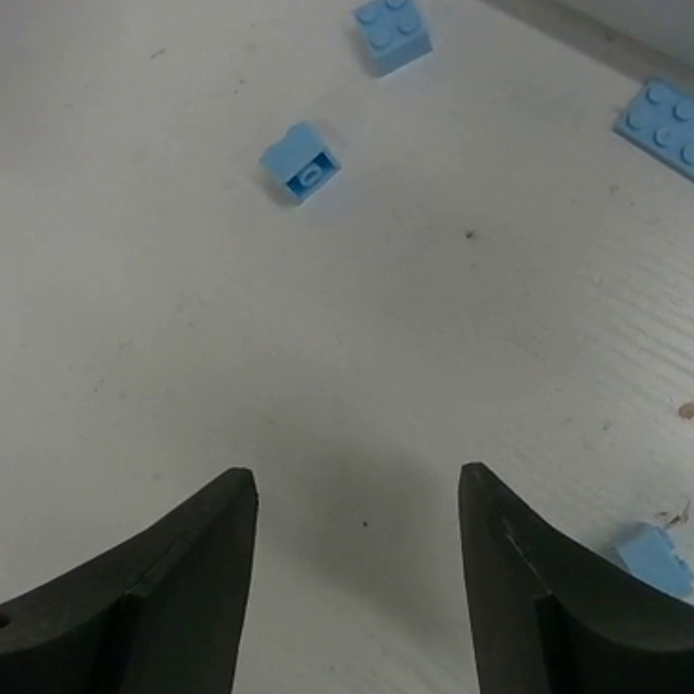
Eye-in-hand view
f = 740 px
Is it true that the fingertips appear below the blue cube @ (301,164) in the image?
yes
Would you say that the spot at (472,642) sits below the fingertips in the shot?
yes
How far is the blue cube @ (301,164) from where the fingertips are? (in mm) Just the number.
87
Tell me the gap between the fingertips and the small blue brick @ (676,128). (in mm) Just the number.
118
